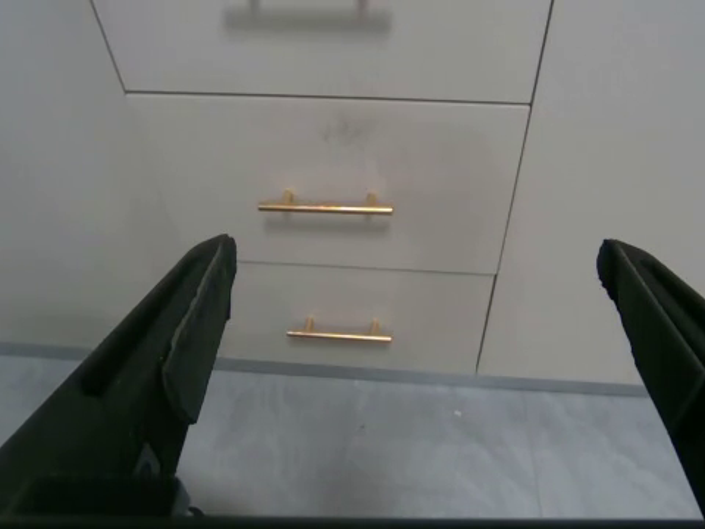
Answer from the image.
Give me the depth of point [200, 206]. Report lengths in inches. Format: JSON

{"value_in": 23.5}

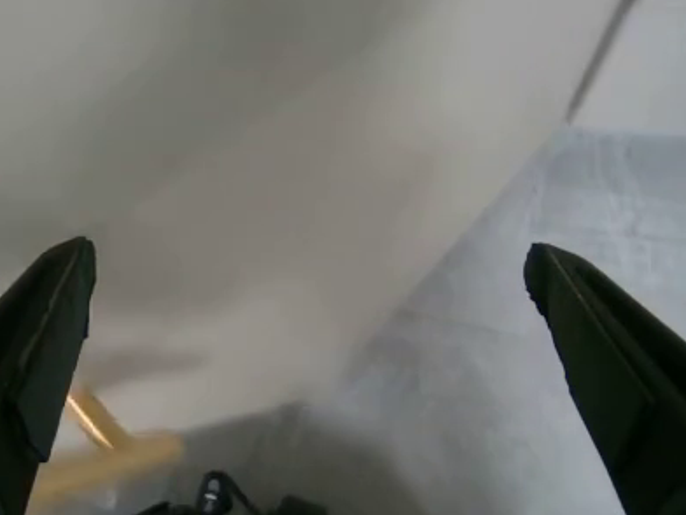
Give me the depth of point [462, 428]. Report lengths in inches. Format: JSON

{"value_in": 26.9}

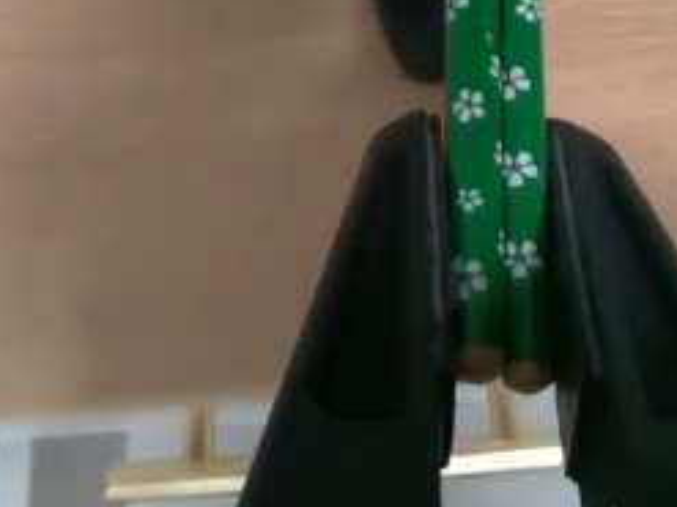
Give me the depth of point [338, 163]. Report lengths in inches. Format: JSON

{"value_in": 6.8}

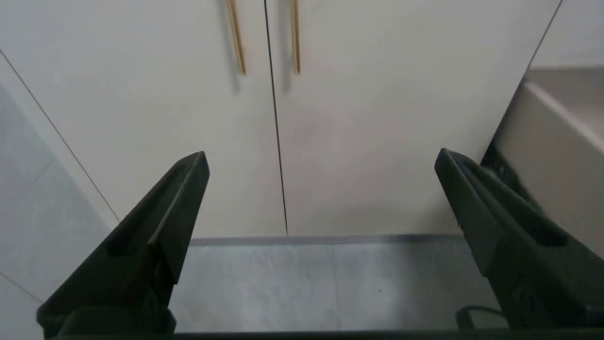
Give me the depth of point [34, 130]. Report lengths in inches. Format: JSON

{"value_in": 20.5}

